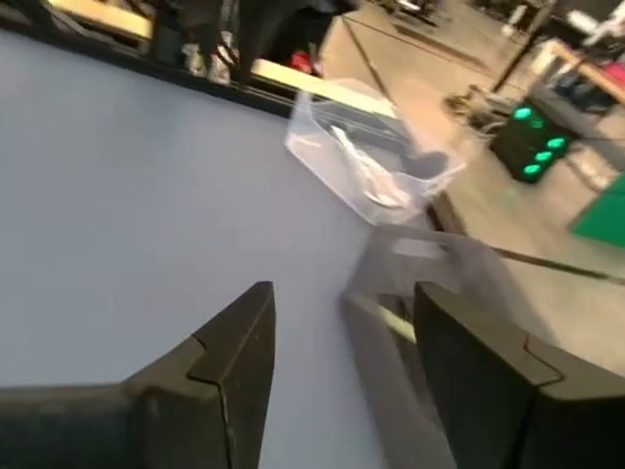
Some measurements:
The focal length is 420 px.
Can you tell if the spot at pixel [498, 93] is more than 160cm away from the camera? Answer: Yes.
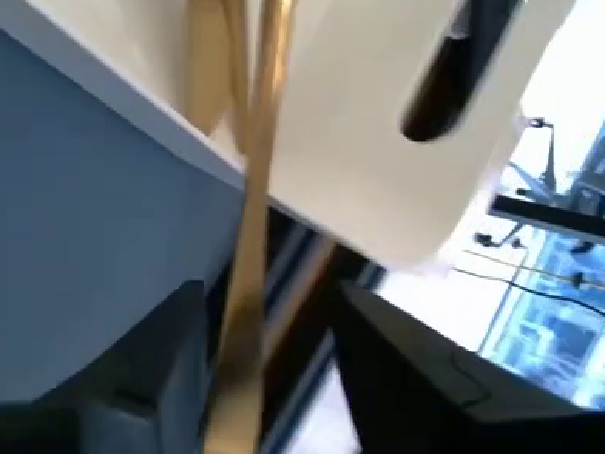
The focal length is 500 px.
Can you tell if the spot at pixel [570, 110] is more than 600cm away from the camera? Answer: No.
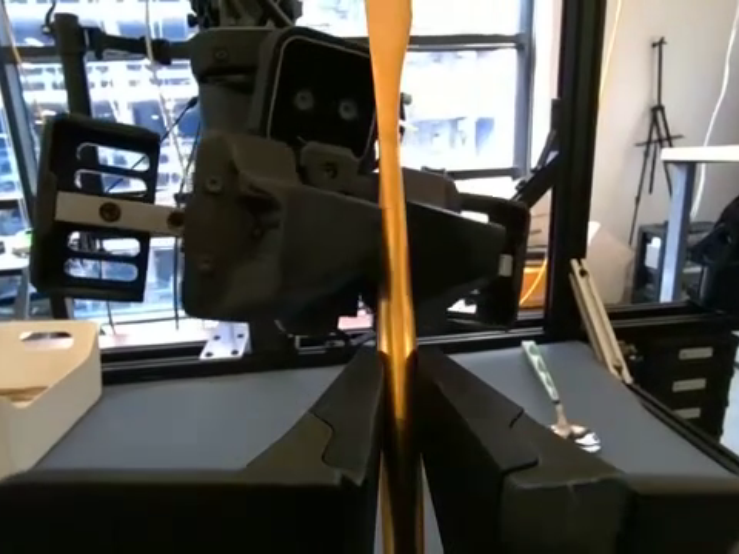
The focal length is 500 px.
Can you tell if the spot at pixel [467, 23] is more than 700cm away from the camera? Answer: No.
